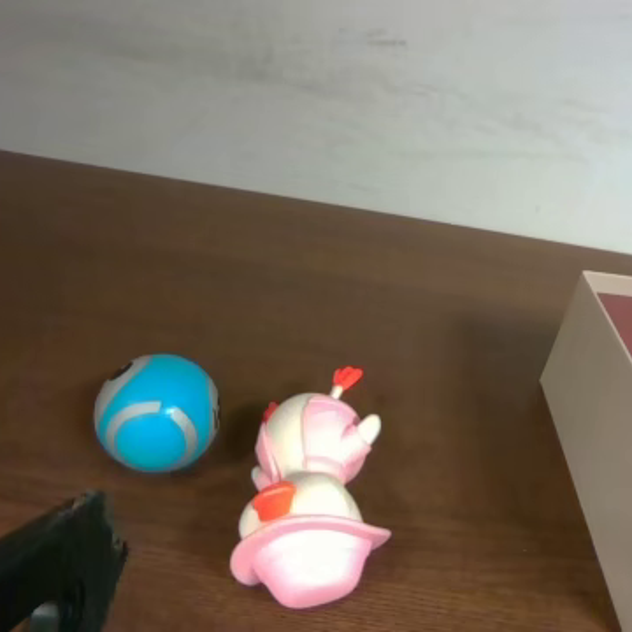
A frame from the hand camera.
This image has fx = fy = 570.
Question: If this photo were flipped horizontally, left to right, would the pink-and-white toy at pixel [308, 543] be on the left or right side of the blue ball toy at pixel [158, 401]?
Answer: left

Question: A sideways reach starts at the pink-and-white toy at pixel [308, 543] and ends at the blue ball toy at pixel [158, 401]. Which image direction is that, left or right?
Answer: left

Question: If this photo were turned upside down, which would then appear lower in it: the pink-and-white toy at pixel [308, 543] or the blue ball toy at pixel [158, 401]?
Answer: the blue ball toy

